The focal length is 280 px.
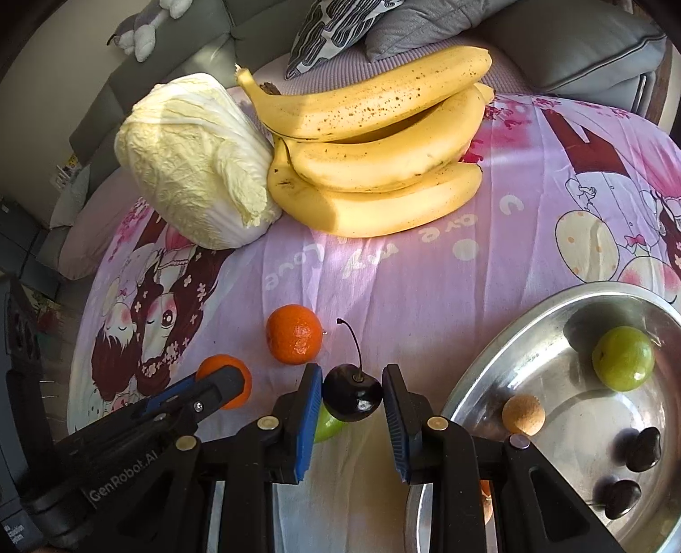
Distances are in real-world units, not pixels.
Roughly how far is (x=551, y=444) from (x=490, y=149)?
24.2cm

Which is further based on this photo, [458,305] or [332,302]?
[332,302]

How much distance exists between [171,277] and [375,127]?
0.902ft

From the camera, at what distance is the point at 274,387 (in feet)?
0.597

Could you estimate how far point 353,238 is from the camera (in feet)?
0.710

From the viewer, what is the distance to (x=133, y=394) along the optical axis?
9.39 inches

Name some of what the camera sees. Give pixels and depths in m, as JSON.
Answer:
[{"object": "dark shiny cherry", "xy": [351, 396], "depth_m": 0.107}]

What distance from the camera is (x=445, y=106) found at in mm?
161

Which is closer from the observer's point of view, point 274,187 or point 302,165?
point 302,165

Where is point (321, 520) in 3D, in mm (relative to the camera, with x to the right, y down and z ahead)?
(-14, 158, 126)

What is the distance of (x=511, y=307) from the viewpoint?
14.5cm

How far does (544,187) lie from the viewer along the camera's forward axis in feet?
0.567

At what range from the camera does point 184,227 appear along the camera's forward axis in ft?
0.655

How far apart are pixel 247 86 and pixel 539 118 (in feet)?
0.957

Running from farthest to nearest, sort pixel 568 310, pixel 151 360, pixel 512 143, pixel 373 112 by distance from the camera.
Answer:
pixel 151 360
pixel 512 143
pixel 373 112
pixel 568 310

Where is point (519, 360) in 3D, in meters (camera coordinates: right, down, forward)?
(0.099, 0.044, 0.122)

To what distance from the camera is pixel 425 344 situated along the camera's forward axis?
0.520 ft

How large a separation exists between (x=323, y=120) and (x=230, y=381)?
0.552 feet
